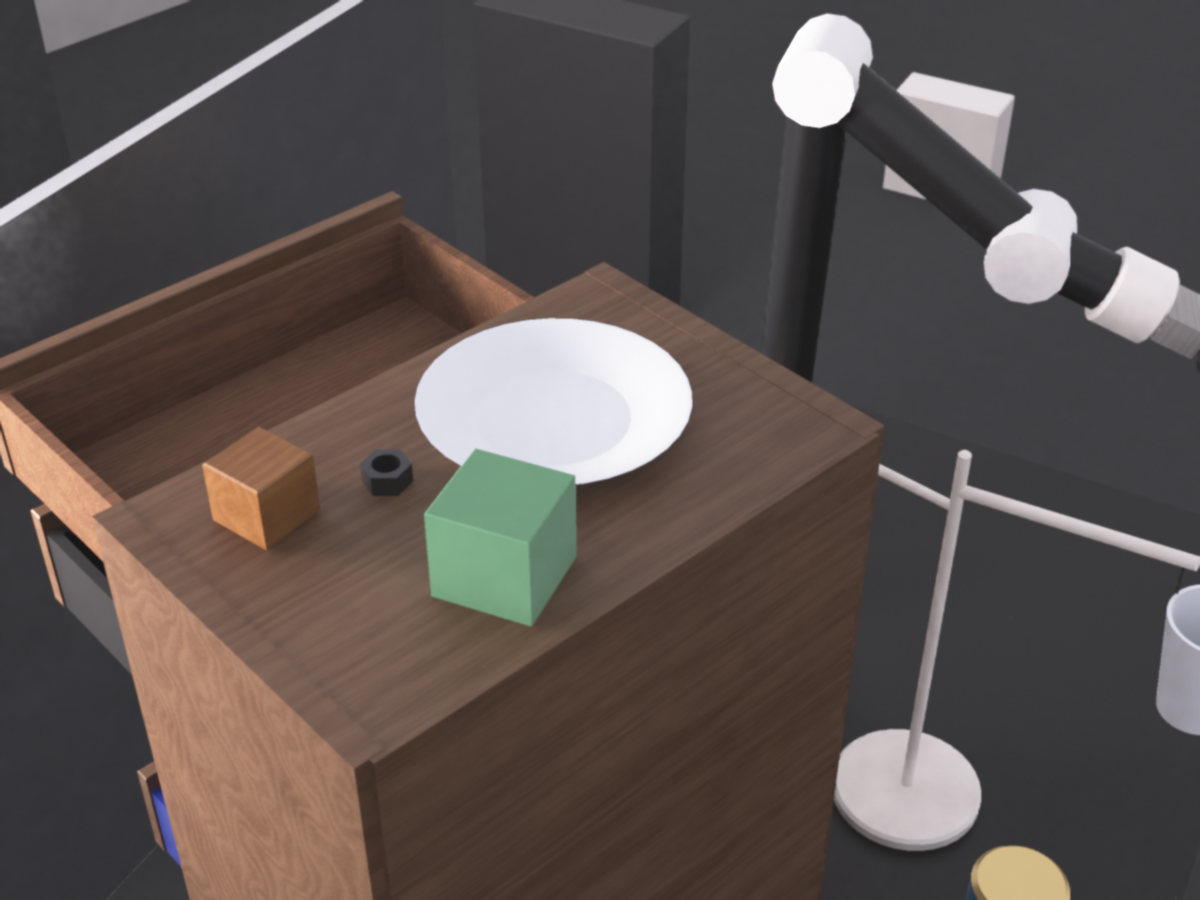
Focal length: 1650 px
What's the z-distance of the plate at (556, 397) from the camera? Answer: 1.01 m
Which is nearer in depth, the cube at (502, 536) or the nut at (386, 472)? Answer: The cube
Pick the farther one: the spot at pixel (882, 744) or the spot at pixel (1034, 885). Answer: The spot at pixel (882, 744)
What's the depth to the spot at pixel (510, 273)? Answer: 3.30 m
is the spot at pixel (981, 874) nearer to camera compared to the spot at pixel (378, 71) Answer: Yes
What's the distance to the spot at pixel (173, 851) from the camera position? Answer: 1.25 m
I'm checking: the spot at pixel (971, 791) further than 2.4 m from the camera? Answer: No
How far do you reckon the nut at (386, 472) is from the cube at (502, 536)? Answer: 0.15 m
